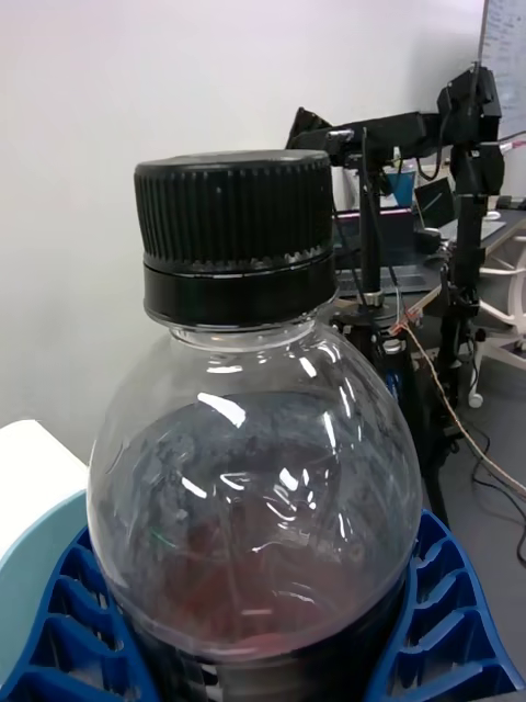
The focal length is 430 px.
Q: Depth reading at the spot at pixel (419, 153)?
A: 56.0 centimetres
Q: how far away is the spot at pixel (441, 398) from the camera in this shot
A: 70.1 centimetres
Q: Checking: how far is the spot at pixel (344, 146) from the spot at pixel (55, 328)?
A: 108.4 centimetres
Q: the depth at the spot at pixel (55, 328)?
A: 134.9 centimetres
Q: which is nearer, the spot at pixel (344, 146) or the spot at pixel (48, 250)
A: the spot at pixel (344, 146)
